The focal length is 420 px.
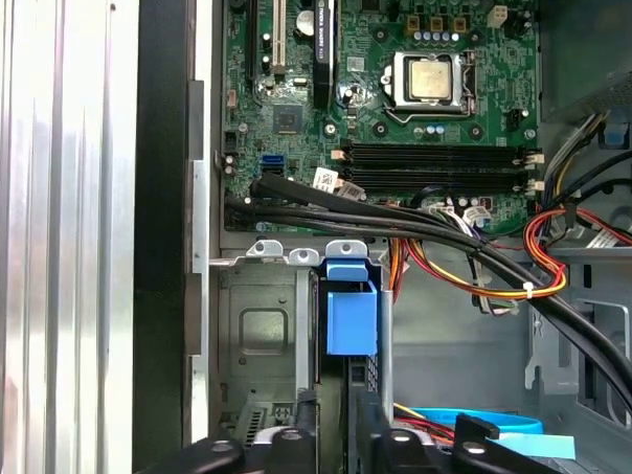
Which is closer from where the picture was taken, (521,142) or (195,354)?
(195,354)

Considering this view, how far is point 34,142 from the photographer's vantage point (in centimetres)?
32.4

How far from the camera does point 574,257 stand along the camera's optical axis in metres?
0.280

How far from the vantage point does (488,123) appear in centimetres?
32.4

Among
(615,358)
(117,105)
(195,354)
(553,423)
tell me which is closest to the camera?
(195,354)

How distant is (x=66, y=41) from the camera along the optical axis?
33.0 cm

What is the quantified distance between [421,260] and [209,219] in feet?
0.471

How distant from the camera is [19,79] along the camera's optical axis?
326 millimetres

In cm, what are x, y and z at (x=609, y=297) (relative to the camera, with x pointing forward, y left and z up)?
(24.9, -17.8, -3.7)

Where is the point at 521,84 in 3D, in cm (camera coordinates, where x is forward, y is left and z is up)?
(32.8, -16.3, 12.1)

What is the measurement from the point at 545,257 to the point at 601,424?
0.357 feet

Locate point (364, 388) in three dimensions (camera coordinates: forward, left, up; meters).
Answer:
(0.175, -0.021, -0.065)

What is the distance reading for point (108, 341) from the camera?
12.60 inches

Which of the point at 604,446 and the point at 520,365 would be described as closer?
the point at 604,446

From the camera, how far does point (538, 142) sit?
33.5cm

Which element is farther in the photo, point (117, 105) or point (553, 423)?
point (117, 105)

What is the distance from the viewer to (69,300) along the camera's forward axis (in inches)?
12.61

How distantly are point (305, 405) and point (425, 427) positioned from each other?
4.04 inches

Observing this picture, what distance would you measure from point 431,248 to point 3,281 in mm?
338

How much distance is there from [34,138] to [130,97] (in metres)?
0.082

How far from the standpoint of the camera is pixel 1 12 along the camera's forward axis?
32.8 cm

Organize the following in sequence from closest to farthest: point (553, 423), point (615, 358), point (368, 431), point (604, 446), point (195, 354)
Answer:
point (368, 431) < point (195, 354) < point (615, 358) < point (604, 446) < point (553, 423)

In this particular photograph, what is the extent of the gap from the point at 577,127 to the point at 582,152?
0.071ft
